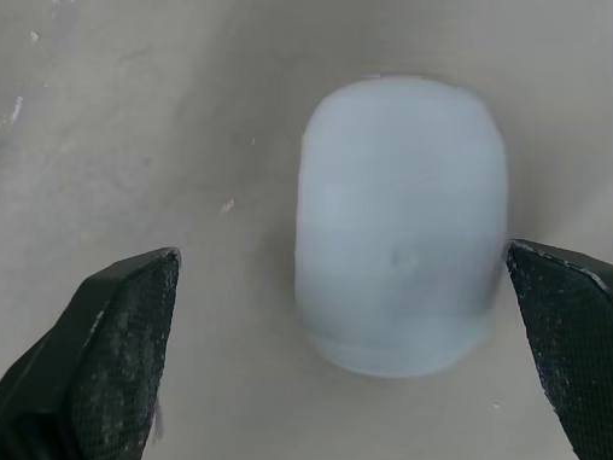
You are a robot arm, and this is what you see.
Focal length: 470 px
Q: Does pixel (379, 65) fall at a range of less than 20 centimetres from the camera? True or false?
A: true
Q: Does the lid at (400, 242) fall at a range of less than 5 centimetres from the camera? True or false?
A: false
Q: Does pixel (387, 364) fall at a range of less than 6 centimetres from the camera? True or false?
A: false
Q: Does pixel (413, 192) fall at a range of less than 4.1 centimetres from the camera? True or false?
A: false
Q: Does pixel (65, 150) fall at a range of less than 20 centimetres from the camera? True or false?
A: true
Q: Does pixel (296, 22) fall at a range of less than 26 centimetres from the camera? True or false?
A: true
